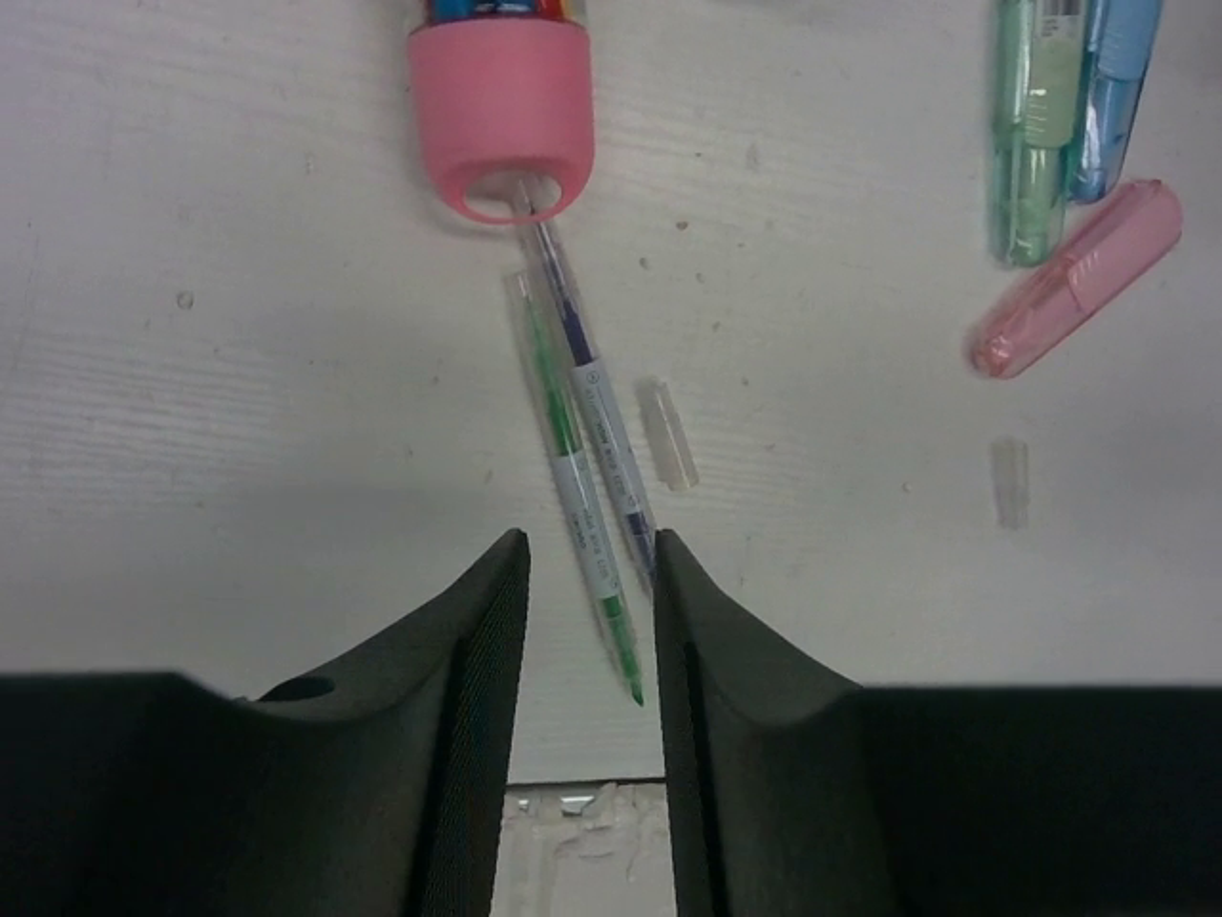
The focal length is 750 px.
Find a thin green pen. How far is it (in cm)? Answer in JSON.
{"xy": [569, 467], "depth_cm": 22.5}
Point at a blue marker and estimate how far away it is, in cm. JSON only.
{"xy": [1104, 85], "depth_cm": 23.0}
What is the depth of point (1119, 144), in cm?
23.8
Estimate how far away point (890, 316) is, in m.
0.243
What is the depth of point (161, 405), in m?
0.192
